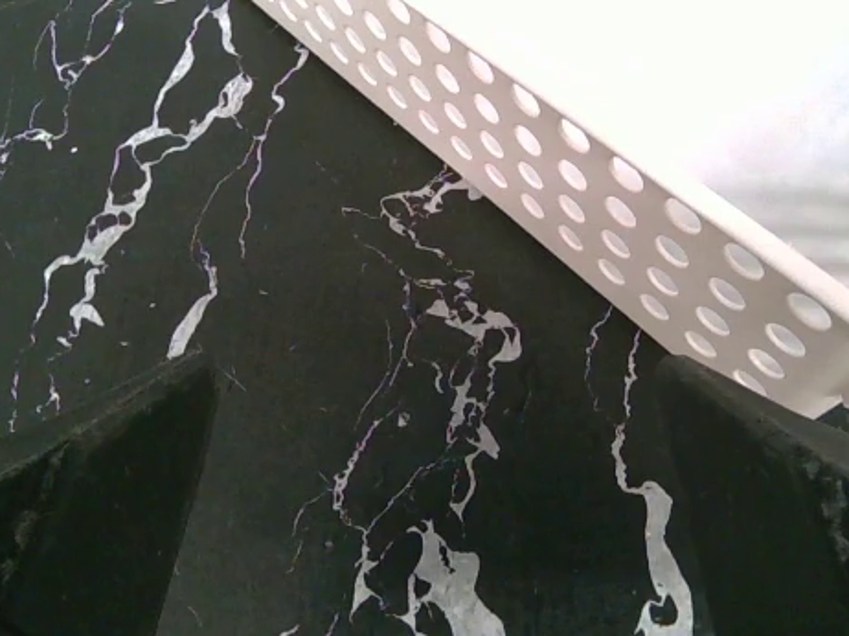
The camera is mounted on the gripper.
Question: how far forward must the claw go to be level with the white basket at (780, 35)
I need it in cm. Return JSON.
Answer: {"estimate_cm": 14.0}

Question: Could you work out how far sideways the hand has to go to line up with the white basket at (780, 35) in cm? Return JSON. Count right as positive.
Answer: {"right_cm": 11.6}

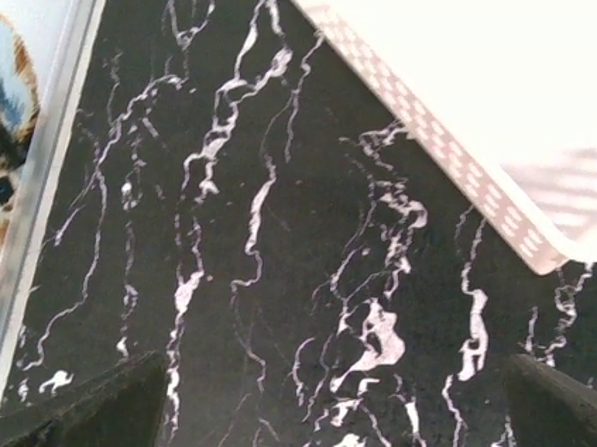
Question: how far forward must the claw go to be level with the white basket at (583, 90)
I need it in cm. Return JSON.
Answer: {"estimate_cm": 21.9}

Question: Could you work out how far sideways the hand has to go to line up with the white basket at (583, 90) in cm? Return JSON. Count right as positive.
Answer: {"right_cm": 14.4}

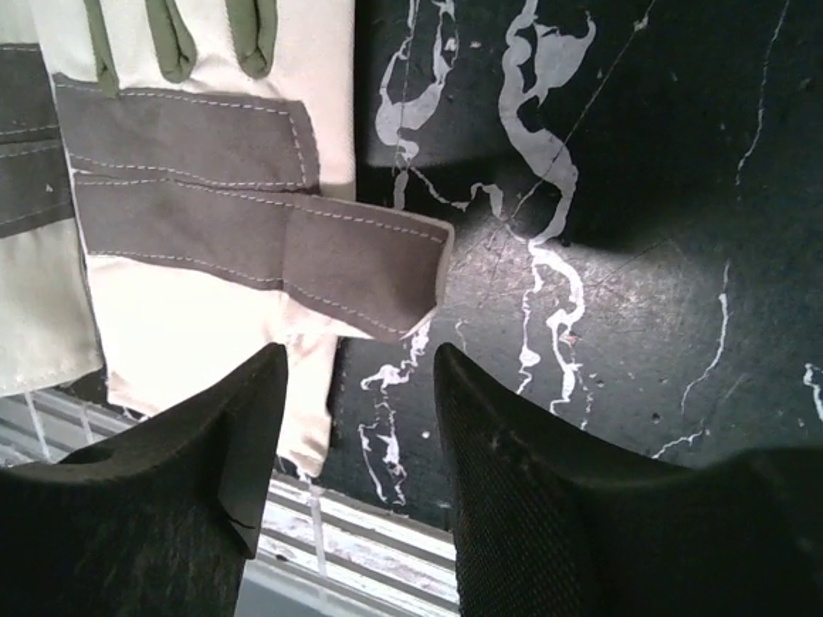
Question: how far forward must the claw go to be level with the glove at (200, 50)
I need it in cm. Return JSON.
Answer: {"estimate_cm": 10.3}

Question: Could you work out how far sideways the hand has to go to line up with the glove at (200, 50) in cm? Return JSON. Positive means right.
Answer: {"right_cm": -5.6}

